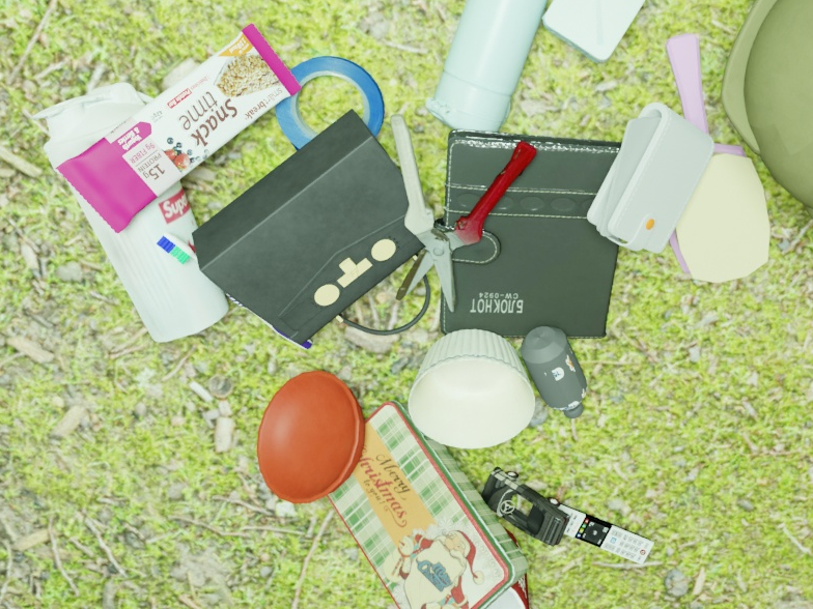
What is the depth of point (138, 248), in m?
0.780
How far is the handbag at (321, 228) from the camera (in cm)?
85.1
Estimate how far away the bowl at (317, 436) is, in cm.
89.3
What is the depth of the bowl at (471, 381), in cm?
88.4
